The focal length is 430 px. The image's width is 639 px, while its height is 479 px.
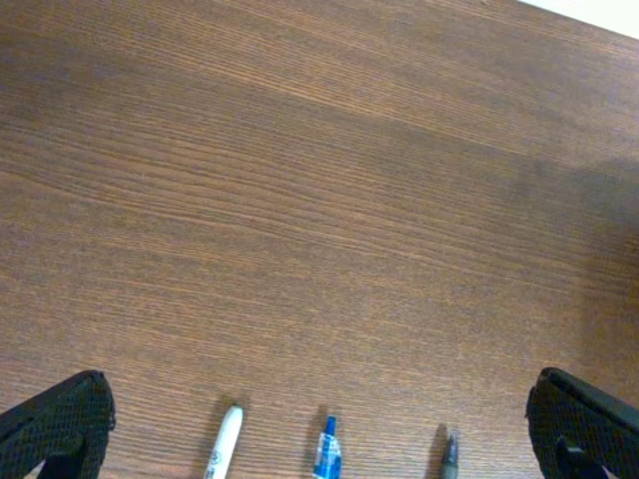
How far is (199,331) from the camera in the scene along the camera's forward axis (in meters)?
0.26

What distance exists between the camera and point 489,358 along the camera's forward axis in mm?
296

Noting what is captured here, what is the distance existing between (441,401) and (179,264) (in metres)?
0.19

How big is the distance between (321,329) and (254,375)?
1.97 inches

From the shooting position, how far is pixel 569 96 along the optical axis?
36.5cm

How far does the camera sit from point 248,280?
277mm

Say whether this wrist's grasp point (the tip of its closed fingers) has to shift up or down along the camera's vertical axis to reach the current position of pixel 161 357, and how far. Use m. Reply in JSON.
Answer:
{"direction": "down", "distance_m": 0.036}

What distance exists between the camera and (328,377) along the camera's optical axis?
0.27 meters

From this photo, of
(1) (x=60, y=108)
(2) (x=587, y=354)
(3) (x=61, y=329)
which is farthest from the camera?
(2) (x=587, y=354)

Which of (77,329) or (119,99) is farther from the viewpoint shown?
(119,99)

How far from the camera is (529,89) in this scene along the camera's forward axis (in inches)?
14.10

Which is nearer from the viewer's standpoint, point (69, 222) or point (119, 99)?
point (69, 222)

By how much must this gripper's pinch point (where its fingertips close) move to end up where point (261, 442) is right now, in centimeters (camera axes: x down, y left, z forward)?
(8.7, 3.5, 16.1)

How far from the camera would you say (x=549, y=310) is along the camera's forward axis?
0.31 metres

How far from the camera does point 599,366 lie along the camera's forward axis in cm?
31.1

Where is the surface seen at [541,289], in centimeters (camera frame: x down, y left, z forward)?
(3.7, -16.5, 31.7)

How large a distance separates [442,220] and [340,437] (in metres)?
0.16

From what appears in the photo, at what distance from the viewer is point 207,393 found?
0.26 m

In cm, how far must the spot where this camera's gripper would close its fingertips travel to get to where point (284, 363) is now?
18.1

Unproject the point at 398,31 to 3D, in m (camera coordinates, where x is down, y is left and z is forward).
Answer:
(-0.168, -0.064, 0.345)

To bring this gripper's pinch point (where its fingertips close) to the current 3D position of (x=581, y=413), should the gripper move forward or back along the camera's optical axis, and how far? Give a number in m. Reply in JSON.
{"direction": "back", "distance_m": 0.019}

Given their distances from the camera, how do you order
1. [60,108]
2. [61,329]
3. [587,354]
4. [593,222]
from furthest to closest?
[593,222], [587,354], [60,108], [61,329]

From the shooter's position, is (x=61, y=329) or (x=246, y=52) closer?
(x=61, y=329)

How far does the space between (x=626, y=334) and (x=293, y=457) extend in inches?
10.39

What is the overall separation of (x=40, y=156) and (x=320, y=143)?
7.05 inches

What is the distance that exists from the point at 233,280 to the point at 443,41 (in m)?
0.26

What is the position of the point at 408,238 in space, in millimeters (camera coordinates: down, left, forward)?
(0, -63, 305)
